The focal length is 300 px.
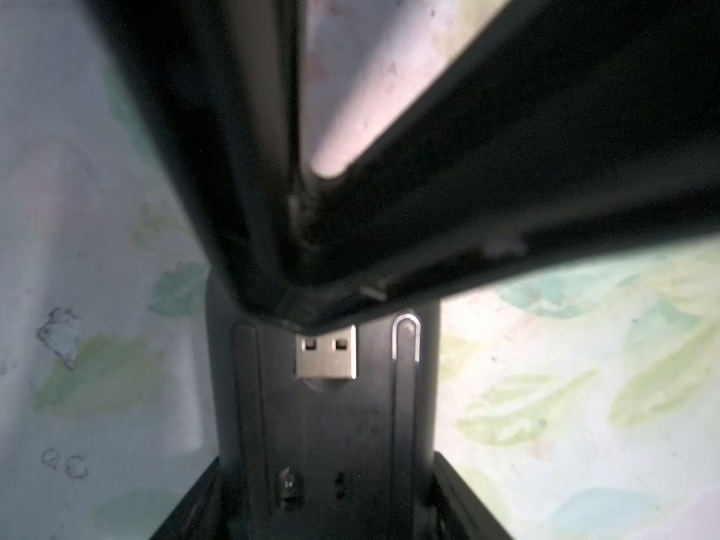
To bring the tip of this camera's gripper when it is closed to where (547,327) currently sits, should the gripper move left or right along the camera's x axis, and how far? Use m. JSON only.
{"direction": "right", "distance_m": 0.064}

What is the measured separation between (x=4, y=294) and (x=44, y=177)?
1.35 inches

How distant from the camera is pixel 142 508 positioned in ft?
0.28

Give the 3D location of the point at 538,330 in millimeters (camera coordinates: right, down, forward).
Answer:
(51, 17, 93)

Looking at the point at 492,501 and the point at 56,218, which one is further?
the point at 492,501

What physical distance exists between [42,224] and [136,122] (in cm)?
3.7

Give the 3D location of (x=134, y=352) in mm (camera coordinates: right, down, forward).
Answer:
(-66, 23, 81)

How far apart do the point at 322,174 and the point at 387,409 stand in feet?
0.19

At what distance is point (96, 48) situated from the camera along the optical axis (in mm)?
71

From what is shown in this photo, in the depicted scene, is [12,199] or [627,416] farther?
[627,416]

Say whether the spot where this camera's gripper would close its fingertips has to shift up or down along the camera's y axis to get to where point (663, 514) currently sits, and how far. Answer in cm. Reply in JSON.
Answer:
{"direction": "down", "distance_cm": 1.9}

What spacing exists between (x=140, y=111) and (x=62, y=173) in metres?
0.03

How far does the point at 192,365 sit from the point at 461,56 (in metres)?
0.11

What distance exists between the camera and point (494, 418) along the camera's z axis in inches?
3.75

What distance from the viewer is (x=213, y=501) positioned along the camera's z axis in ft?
0.21

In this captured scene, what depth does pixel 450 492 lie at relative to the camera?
2.70 inches

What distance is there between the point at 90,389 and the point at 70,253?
1.50 inches

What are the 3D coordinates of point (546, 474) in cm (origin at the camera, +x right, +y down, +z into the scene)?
(5.9, 6.1, 10.0)

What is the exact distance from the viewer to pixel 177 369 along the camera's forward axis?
8.3 cm

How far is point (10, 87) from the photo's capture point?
0.07 metres

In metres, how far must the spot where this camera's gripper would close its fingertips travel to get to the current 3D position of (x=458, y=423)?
0.04

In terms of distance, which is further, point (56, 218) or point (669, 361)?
point (669, 361)

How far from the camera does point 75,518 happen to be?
8.4 centimetres

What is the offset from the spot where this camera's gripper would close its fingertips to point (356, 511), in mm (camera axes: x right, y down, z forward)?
(9, -3, -23)

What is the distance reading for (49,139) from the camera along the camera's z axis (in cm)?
7.3
